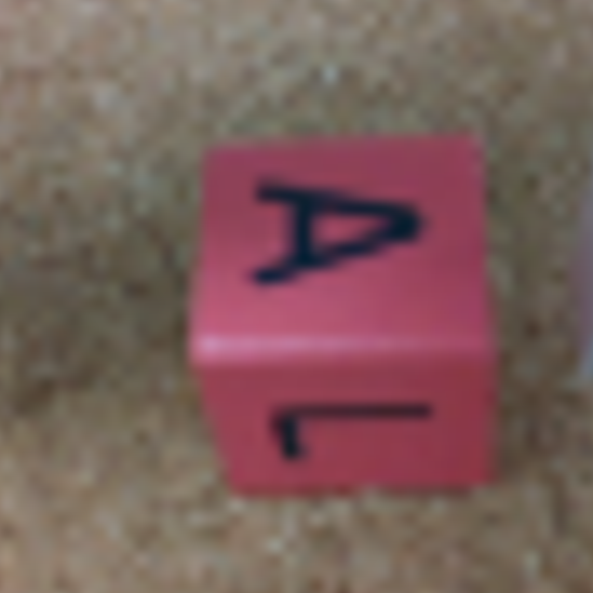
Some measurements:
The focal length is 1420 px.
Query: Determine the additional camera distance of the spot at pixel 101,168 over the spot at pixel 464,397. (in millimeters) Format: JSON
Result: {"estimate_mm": 59}
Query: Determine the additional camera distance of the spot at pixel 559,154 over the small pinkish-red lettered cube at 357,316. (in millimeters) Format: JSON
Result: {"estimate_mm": 59}
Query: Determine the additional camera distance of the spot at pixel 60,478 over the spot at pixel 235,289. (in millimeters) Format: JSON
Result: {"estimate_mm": 28}
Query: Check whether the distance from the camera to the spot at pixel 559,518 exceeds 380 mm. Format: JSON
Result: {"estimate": false}
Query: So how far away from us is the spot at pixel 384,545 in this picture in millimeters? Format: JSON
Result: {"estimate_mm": 188}
